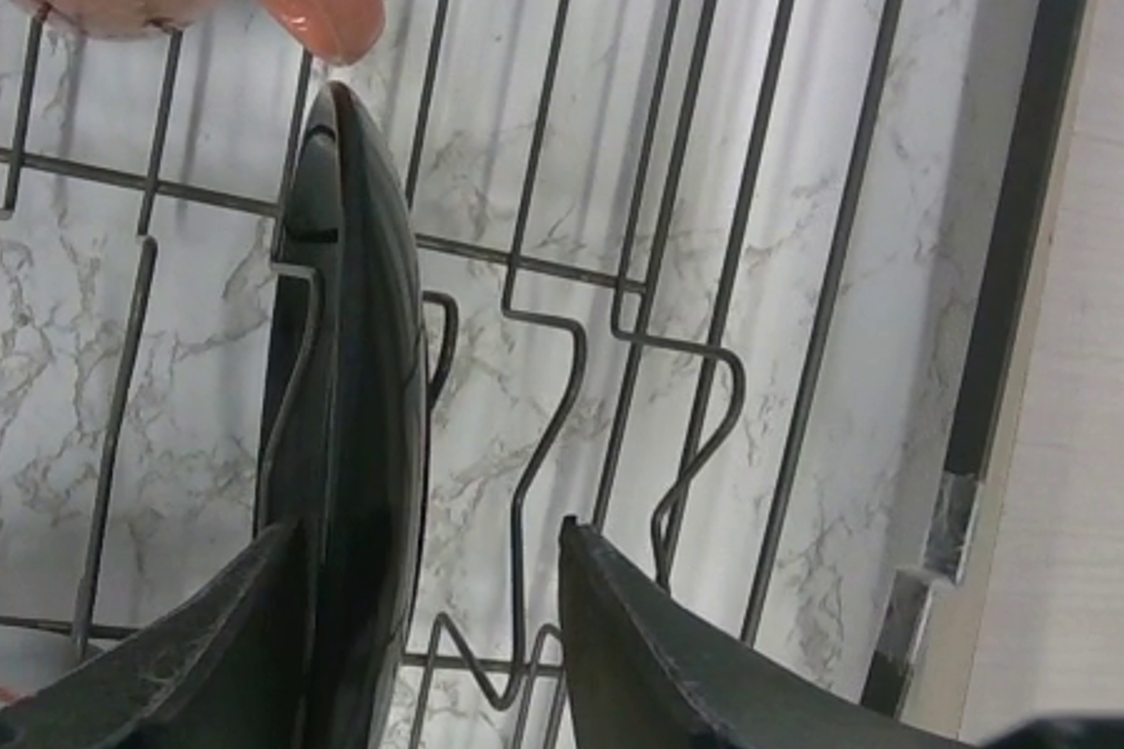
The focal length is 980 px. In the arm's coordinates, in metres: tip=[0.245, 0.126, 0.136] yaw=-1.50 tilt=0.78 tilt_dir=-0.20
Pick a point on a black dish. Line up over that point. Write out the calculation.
Black dish: pixel (354, 434)
Where the gripper would land: (318, 434)
Gap right in the picture ≈ -0.015 m, after correcting for the viewing angle (in raw pixels, the point is right of the landing spot)
Gap up in the picture ≈ 0.020 m
Picture right, in the arm's axes = (cos(yaw), sin(yaw)) = (cos(-1.50), sin(-1.50)) = (0.071, -0.997)
Picture up, in the arm's axes = (-sin(yaw), cos(yaw)) = (0.997, 0.071)
Move = gap right × picture right + gap up × picture up = -0.015 × (0.071, -0.997) + 0.020 × (0.997, 0.071) = (0.019, 0.016) m
Target = tip + move = (0.245, 0.126) + (0.019, 0.016) = (0.264, 0.142) m
Distance to move = √(0.019² + 0.016²) = 0.025 m
Lined up before moving (within 0.02 m)? 0.025 ≥ 0.02, so no
